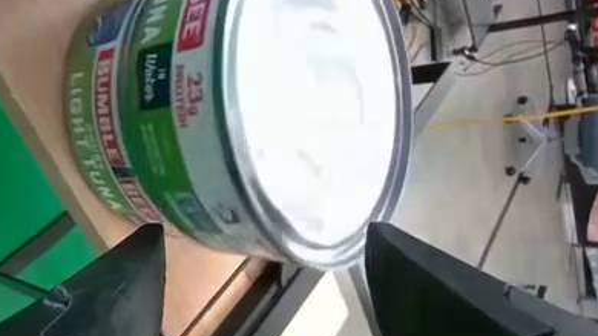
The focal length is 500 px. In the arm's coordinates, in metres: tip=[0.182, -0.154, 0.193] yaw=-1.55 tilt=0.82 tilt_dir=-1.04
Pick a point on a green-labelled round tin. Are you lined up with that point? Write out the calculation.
Green-labelled round tin: at (249, 99)
Spot straight below the gripper: (279, 248)
Offset right in the picture ≈ -0.009 m
Offset up in the picture ≈ 0.031 m
Picture right, in the arm's axes = (cos(yaw), sin(yaw)) = (cos(-1.55), sin(-1.55)) = (0.021, -1.000)
Picture up, in the arm's axes = (-sin(yaw), cos(yaw)) = (1.000, 0.021)
Move = offset right × picture right + offset up × picture up = -0.009 × (0.021, -1.000) + 0.031 × (1.000, 0.021) = (0.031, 0.010) m
New position = tip + move = (0.182, -0.154) + (0.031, 0.010) = (0.213, -0.144) m
Distance to move = √(0.031² + 0.010²) = 0.033 m
Lined up (within 0.02 m)? 0.033 ≥ 0.02, so no
